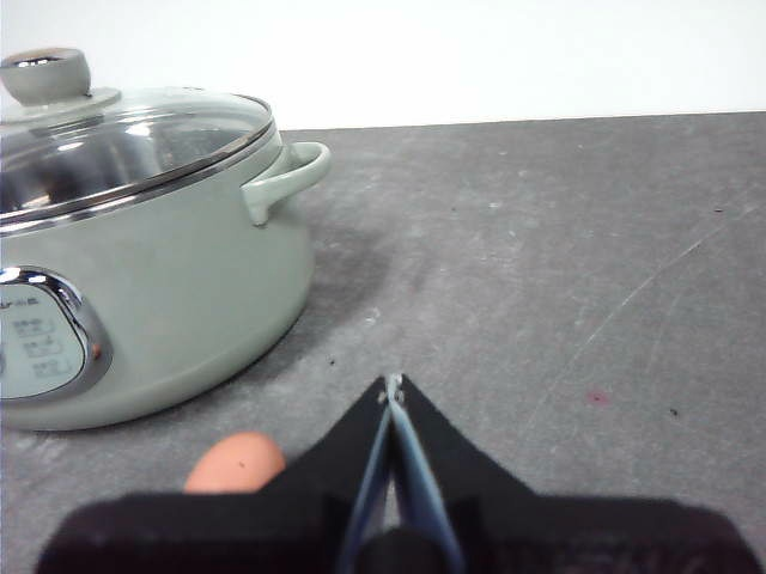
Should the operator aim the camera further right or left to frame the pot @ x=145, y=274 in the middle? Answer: Left
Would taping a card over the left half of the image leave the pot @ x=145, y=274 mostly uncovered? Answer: No
